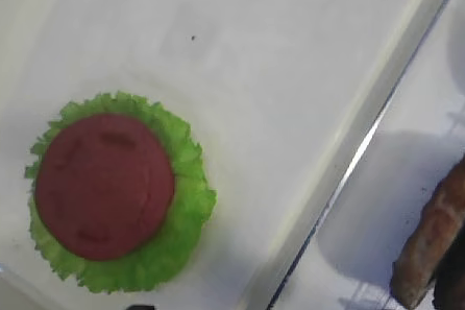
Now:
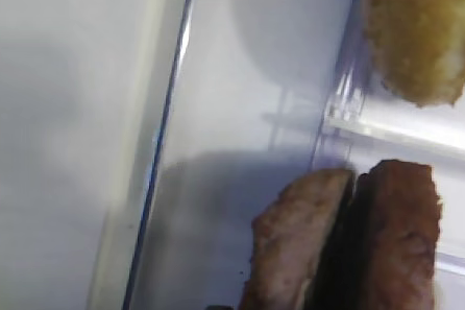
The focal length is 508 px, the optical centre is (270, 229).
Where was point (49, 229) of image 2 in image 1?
[283, 155]
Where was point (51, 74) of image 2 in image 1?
[319, 59]
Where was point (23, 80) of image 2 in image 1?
[300, 59]
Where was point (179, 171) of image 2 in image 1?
[380, 138]
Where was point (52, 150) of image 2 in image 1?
[302, 106]
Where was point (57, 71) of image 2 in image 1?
[323, 58]
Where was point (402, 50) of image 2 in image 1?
out of view
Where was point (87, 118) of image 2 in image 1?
[331, 90]
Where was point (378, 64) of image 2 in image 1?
out of view
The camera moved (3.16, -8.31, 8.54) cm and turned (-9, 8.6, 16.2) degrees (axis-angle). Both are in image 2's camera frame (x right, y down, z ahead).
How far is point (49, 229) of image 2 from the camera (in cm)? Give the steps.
Same point in image 1: (283, 155)
Lens distortion: small
Corrected for the turn = (283, 155) rotated by (9, -8.6, -16.2) degrees = (172, 81)
Shift in y = 81 - 229 = -148 px
Pixels from centre = 81 - 229 = -148 px
Depth = (focal length × move down - pixels from centre × move ahead) / shift = (508 × (-8.31) - (-148) × 8.54) / (-148) = (-4221.48 - (-1263.92)) / (-148) = -2957.56 / (-148) = 20.0 cm
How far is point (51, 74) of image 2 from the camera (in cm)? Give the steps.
Same point in image 1: (319, 59)
Lens distortion: small
Corrected for the turn = (319, 59) rotated by (9, -8.6, -16.2) degrees = (179, -32)
Shift in x = 179 - 51 = 128 px
Pixels from centre = 179 - 270 = -91 px
Depth = (focal length × move right - pixels from centre × move ahead) / shift = (508 × 3.16 - (-91) × 8.54) / 128 = (1605.28 - (-777.14)) / 128 = 2382.42 / 128 = 18.6 cm
